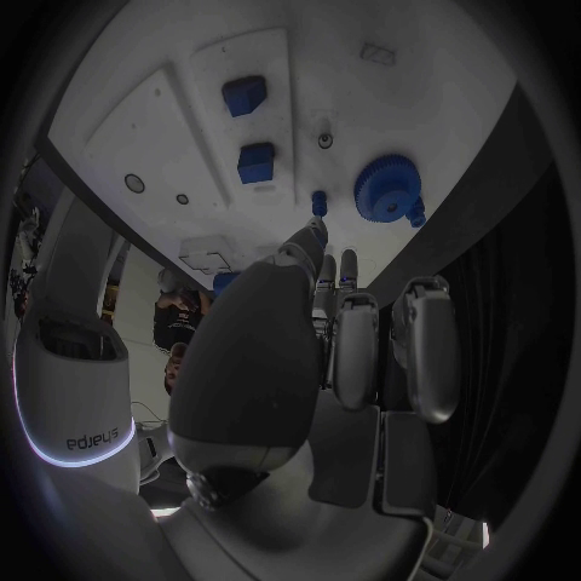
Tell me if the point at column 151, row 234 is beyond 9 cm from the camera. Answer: Yes.
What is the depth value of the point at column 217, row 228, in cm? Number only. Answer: 18.0
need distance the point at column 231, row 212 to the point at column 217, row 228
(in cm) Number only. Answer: 3.4
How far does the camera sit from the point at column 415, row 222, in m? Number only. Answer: 0.130
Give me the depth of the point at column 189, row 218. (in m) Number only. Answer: 0.148
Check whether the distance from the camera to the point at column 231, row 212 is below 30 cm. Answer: Yes.
